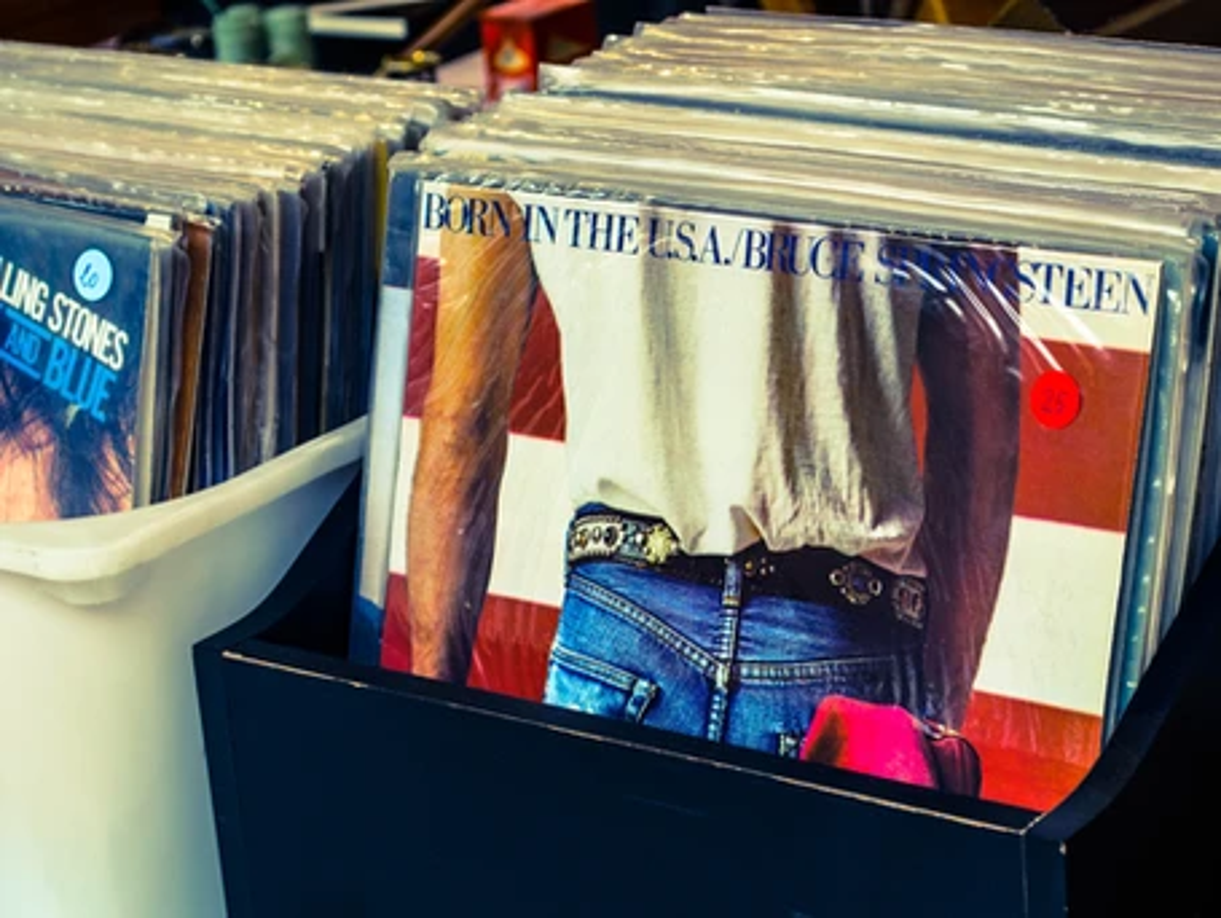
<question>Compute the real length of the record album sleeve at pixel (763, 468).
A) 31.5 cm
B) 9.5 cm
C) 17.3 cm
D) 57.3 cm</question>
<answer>A) 31.5 cm</answer>
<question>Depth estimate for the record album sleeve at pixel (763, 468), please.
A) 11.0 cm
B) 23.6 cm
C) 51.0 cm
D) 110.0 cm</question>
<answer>D) 110.0 cm</answer>
